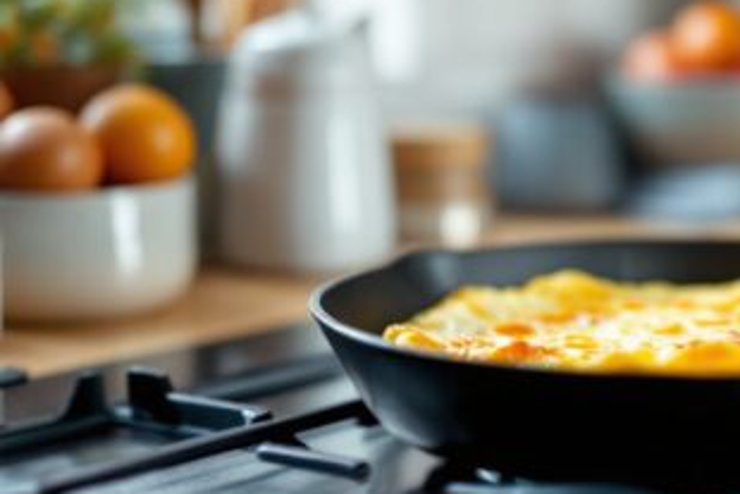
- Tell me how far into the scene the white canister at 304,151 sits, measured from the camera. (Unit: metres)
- 2.16 m
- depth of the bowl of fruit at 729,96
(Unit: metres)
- 2.58 m
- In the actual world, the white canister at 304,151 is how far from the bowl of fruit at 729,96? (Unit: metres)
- 0.53 m
